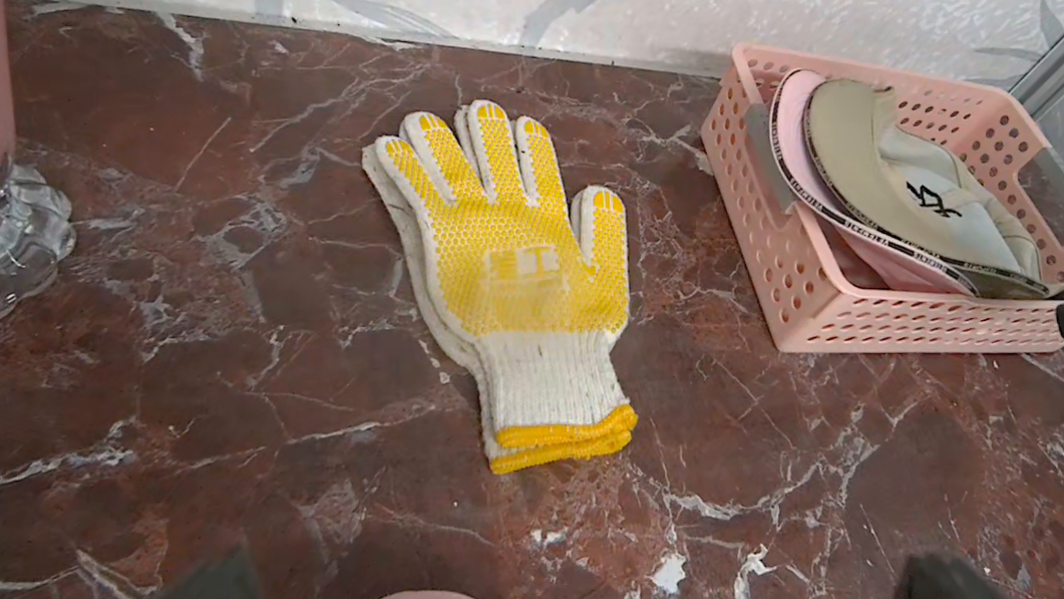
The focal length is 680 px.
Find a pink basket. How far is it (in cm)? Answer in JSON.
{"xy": [823, 314], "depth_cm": 40.7}
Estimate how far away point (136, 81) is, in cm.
41.4
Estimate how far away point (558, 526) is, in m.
0.337
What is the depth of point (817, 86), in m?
0.466
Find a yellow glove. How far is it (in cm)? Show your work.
Position in the image: (515, 272)
Edge pixels: (464, 108), (598, 452)
Size in pixels = √((598 - 464)² + (452 - 108)²) = 369 px
True size ≈ 23.1 cm
Distance = focal length × true size / size in pixels = 680 × 23.1 / 369 = 42.6 cm
